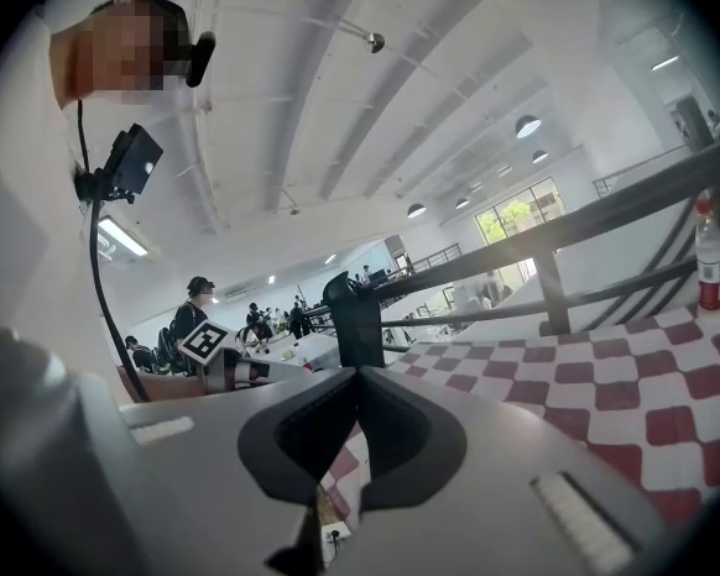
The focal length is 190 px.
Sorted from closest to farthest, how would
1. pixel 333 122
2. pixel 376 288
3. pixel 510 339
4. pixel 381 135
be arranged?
pixel 510 339
pixel 376 288
pixel 333 122
pixel 381 135

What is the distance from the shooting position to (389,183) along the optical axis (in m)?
4.89

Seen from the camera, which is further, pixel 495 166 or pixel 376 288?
pixel 495 166

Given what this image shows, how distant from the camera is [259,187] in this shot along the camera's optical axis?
335.6 centimetres

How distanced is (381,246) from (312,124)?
3625 mm

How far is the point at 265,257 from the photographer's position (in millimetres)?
4172

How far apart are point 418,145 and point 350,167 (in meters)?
1.72

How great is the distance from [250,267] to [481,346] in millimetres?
4650

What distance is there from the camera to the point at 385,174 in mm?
4578

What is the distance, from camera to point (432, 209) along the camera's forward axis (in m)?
5.85

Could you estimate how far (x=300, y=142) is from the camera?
8.458 feet

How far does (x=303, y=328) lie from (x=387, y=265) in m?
3.26

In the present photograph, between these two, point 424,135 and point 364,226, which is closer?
point 424,135

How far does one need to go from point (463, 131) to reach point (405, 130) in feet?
5.53

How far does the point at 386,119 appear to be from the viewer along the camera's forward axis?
2.84 meters

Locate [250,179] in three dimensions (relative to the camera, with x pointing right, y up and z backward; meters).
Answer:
(-2.147, 2.102, -3.029)

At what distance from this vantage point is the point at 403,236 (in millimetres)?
5346

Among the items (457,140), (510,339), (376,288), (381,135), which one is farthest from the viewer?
(457,140)

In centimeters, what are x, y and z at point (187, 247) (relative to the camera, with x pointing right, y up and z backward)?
(-405.9, 90.8, -341.6)

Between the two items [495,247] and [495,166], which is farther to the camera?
[495,166]

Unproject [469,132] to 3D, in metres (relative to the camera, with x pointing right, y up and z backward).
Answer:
(2.838, 3.980, -3.531)

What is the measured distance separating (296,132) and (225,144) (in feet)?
3.65

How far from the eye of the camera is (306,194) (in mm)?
4326
